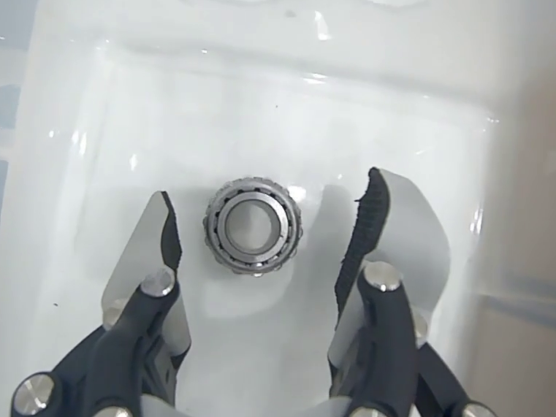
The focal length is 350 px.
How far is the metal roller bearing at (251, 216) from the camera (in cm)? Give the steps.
Real size ~ 3.6 cm
Opposite edges: (246, 177), (259, 275)
Apparent size = sqrt((259 - 246)**2 + (275 - 177)**2) = 99 px
Depth = focal length * real size / apparent size = 350 * 3.6 / 99 = 12.7 cm
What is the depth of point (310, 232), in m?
0.141
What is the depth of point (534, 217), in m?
0.120
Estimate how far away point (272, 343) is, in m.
0.140
